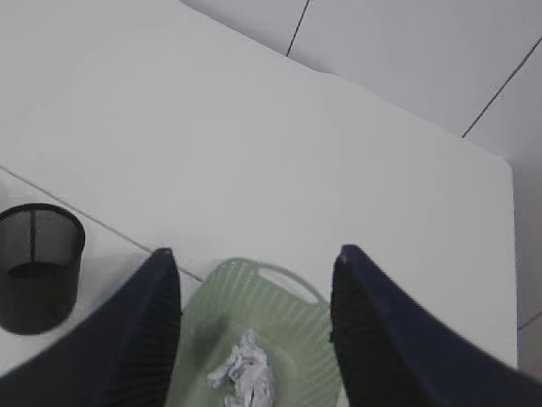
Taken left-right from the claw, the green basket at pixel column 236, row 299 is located 15 millimeters to the left.
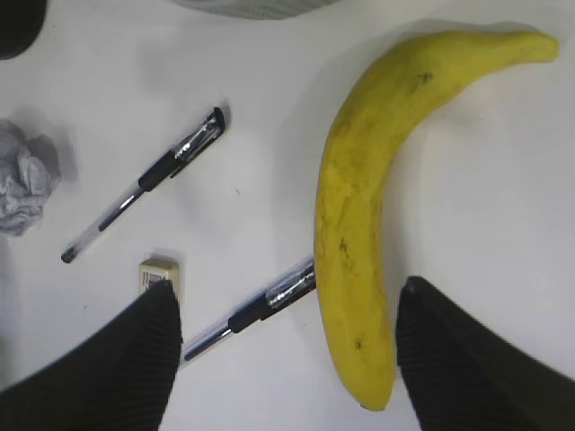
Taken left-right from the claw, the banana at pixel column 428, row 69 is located 61 millimeters to the right.
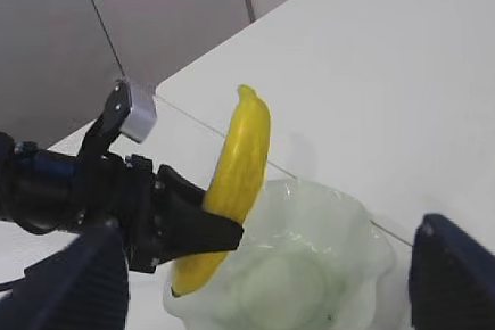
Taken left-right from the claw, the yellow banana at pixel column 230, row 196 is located 23 millimeters to the left.
